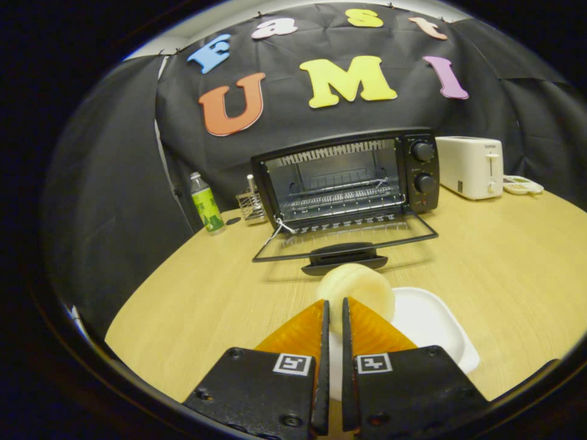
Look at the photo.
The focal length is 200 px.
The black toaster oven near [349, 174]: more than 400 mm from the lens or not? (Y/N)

Y

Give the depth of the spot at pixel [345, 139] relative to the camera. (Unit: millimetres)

290 mm, roughly.

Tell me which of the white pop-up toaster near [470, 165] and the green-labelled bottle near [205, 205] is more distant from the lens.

I think the green-labelled bottle.

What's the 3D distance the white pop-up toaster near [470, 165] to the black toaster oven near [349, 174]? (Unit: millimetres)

~328 mm

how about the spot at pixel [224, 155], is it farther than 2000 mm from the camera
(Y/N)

N

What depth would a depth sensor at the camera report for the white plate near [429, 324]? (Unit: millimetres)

Looks like 126 mm.

